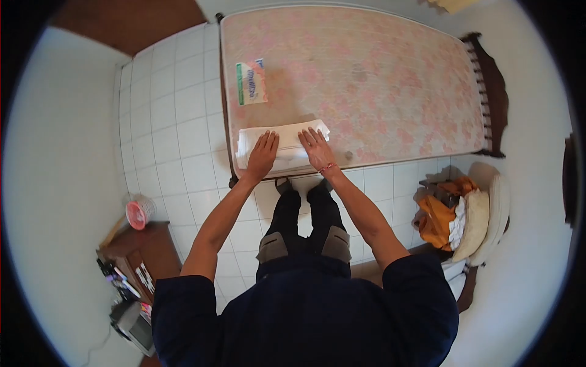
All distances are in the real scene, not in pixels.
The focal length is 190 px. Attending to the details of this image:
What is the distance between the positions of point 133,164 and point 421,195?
2.78 meters

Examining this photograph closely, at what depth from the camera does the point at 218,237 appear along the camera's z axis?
0.44 m

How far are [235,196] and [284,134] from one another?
27.9 centimetres

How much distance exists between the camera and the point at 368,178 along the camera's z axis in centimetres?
147.5

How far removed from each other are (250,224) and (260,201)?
22.6 centimetres

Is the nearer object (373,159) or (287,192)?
(373,159)

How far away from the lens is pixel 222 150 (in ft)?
4.58

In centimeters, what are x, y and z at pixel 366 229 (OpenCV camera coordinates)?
(19.7, 12.4, 44.8)

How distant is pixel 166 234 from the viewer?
1.50 metres

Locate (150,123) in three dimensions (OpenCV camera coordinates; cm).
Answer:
(-127.8, -52.8, 131.1)

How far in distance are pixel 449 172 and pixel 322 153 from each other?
6.026ft

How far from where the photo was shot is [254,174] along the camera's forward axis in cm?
57.1

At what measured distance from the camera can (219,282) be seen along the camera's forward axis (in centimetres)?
166.2

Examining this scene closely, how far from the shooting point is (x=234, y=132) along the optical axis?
855 mm

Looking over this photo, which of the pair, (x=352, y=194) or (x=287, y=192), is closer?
(x=352, y=194)

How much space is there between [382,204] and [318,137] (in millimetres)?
1212

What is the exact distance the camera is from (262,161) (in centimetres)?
57.5

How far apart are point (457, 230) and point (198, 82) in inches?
94.69

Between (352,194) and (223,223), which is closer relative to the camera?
(223,223)

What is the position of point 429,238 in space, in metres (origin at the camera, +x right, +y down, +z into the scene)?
(1.221, 0.501, 1.268)

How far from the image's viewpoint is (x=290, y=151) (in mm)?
622

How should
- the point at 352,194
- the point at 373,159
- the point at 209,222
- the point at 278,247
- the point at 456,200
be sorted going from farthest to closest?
the point at 456,200 > the point at 373,159 > the point at 278,247 > the point at 352,194 > the point at 209,222

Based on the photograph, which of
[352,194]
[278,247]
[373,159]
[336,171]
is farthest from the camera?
[373,159]
